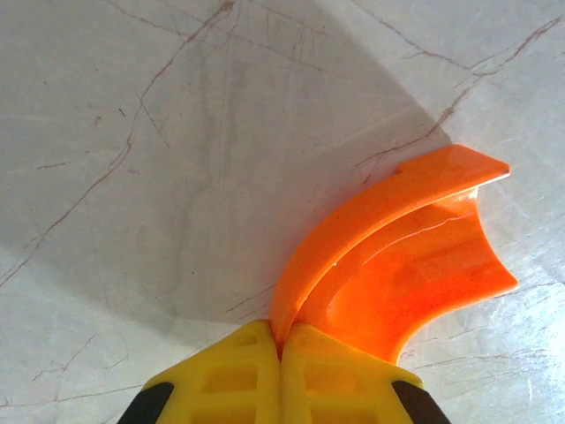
* **farther from viewpoint the spot at pixel (421, 362) vs the pale tabletop at (132, 177):** the spot at pixel (421, 362)
* **viewer distance to the curved orange plastic arch brick at (402, 265):** 9 centimeters
* **estimated depth of the spot at pixel (372, 143):** 8 centimeters
* **camera range to the spot at pixel (61, 215):** 8 centimeters
* **sensor-to-spot at pixel (108, 351) distance:** 10 centimeters
* **camera depth of the spot at pixel (111, 410):** 11 centimeters
* **true distance the curved orange plastic arch brick at (402, 265) to the pale tabletop at (132, 177):** 7 centimeters
